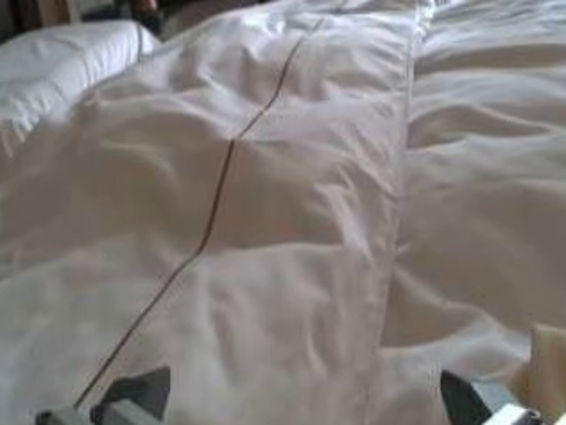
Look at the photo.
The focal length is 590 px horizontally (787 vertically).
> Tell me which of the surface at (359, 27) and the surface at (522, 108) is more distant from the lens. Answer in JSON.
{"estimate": "surface at (359, 27)"}
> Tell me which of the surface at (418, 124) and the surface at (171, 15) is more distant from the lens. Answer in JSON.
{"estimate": "surface at (171, 15)"}
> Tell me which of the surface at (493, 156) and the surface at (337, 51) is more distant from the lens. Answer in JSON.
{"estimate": "surface at (337, 51)"}
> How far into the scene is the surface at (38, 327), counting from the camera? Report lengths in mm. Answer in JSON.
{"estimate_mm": 444}
